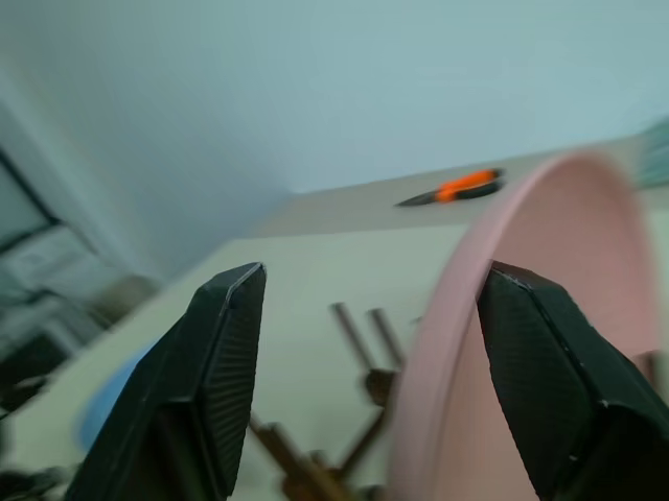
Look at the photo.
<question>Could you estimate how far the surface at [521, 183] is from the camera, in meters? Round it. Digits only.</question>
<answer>0.11</answer>
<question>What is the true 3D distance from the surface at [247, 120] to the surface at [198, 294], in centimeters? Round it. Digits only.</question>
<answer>88</answer>
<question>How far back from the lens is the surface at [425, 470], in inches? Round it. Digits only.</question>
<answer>3</answer>
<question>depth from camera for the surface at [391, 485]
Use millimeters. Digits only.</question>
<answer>80</answer>
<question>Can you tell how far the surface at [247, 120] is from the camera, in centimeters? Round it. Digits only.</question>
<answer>89</answer>
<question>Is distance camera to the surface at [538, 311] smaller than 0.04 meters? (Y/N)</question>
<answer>N.</answer>
